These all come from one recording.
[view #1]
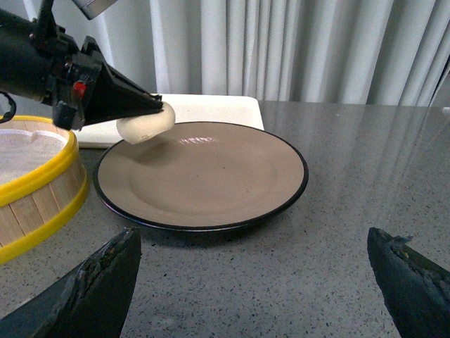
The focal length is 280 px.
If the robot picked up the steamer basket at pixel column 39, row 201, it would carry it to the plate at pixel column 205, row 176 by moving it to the right in the frame.
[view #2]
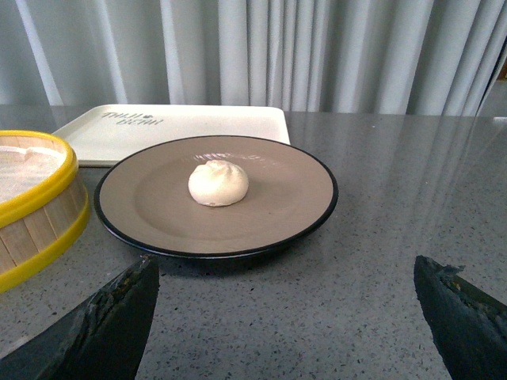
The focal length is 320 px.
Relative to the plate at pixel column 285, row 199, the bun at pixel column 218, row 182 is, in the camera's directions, 6.5 cm left, 1.6 cm up and 2.2 cm back.
